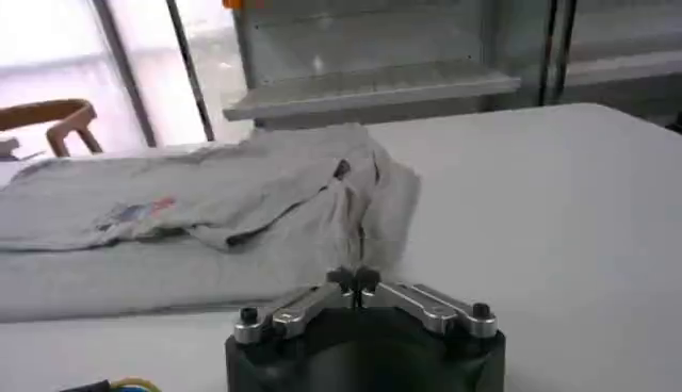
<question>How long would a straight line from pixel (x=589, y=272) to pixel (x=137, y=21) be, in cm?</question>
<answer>~195.6 centimeters</answer>
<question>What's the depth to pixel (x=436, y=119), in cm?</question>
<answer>~54.9 centimeters</answer>
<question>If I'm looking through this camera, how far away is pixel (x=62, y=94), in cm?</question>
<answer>~179.8 centimeters</answer>
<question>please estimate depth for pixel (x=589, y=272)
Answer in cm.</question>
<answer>~22.2 centimeters</answer>
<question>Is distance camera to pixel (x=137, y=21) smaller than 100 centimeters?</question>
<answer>no</answer>
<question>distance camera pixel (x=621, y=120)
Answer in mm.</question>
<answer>~452 millimeters</answer>
